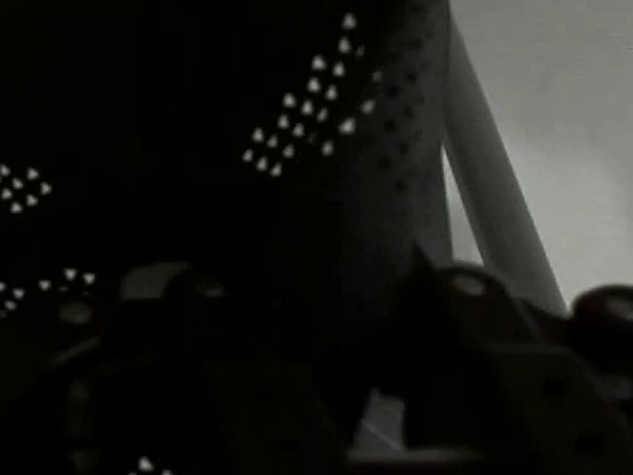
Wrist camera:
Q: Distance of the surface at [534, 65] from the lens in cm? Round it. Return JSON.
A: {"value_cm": 72}
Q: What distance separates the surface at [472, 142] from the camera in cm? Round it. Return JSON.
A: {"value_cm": 50}
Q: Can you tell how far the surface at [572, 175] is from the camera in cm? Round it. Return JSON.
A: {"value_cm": 67}
